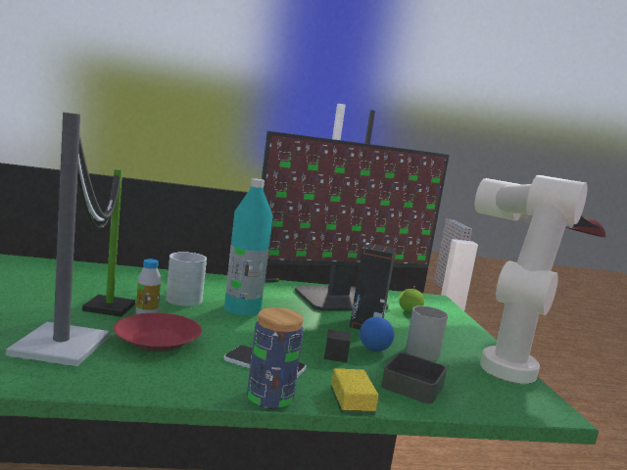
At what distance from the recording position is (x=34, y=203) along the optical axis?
162.8 centimetres

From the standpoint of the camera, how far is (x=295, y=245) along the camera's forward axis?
137.0cm

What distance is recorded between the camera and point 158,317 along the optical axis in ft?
3.676

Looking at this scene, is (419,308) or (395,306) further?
(395,306)

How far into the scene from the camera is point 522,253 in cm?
111.0

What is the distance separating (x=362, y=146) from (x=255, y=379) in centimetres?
72.1

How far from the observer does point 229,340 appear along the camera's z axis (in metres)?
1.105

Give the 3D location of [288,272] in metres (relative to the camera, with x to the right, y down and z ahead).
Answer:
(-0.082, 0.124, 1.781)

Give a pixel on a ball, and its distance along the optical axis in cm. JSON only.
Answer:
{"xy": [376, 334], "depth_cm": 111.5}

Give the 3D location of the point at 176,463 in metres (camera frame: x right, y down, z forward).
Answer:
(-0.474, 0.793, 1.879)

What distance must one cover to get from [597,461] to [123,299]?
2125 mm

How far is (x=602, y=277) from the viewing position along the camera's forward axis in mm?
6031

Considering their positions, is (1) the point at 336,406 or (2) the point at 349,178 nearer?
(1) the point at 336,406

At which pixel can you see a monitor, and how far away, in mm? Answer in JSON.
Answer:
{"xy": [348, 207], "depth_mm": 1402}

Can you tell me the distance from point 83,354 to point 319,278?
966 mm

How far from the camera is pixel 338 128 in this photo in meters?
4.356

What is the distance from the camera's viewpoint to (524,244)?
1118 mm

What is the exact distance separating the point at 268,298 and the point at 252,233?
0.248 meters

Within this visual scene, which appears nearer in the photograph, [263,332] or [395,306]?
[263,332]
